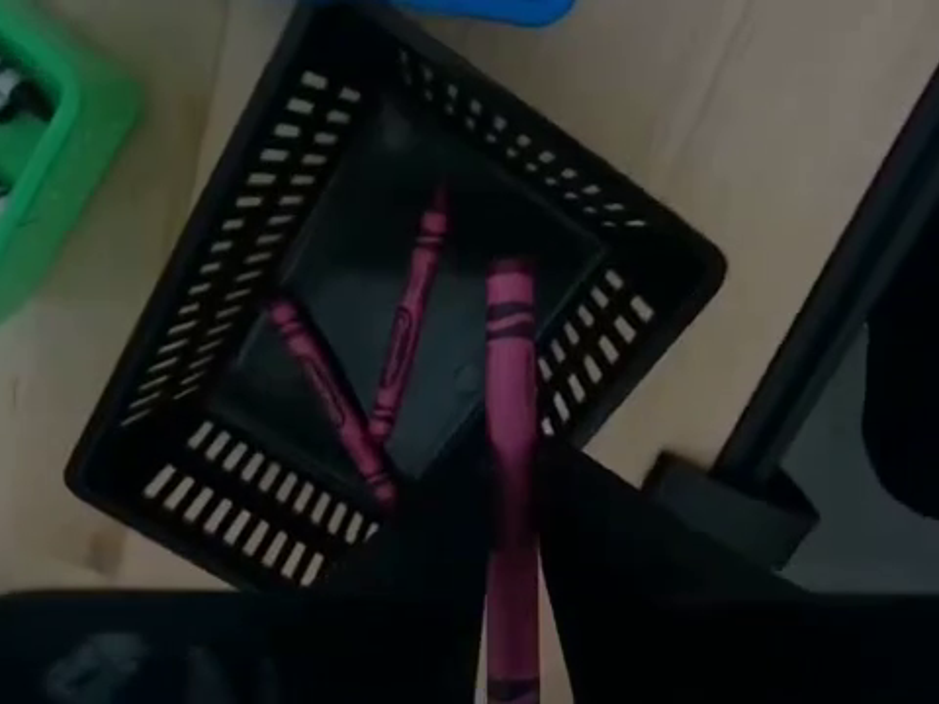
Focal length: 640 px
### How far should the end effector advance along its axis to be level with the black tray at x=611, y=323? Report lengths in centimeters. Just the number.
7.1

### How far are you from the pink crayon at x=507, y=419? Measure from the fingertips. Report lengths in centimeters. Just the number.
1.4

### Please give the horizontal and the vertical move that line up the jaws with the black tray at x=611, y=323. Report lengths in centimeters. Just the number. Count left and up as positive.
-3.2, 0.4

